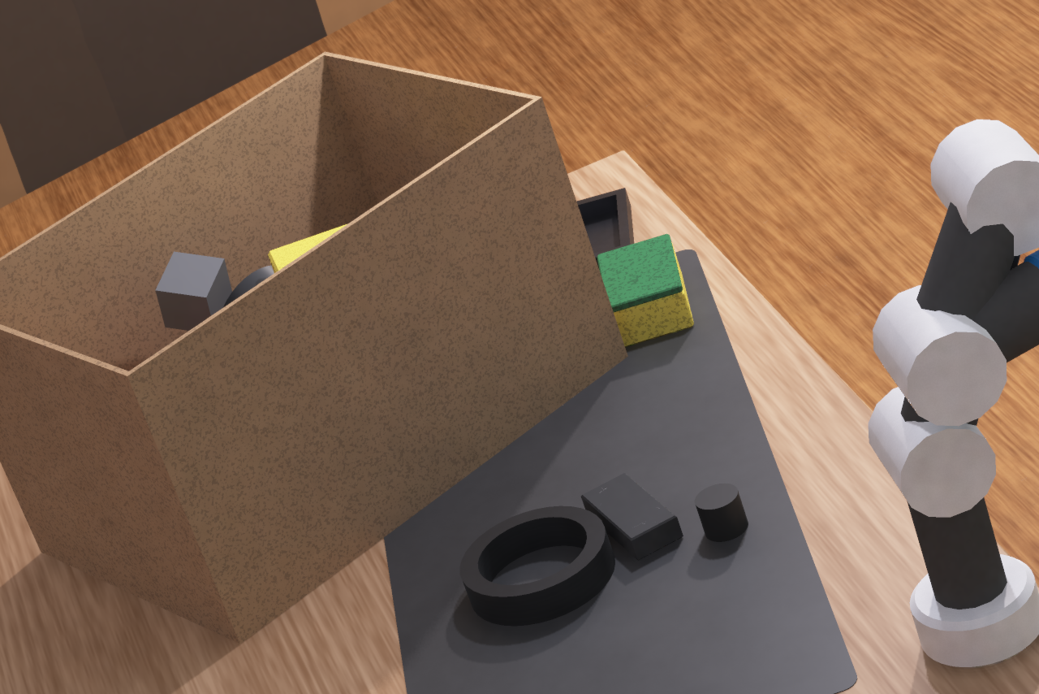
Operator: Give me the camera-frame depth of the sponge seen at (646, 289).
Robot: 2.3 metres.
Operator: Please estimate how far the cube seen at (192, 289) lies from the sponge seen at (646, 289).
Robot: 0.3 metres.
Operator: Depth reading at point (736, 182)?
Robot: 4.2 metres.
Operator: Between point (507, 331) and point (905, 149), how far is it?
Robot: 1.9 metres.
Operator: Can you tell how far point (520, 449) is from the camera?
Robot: 2.3 metres.
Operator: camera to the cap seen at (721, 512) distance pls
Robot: 2.1 metres.
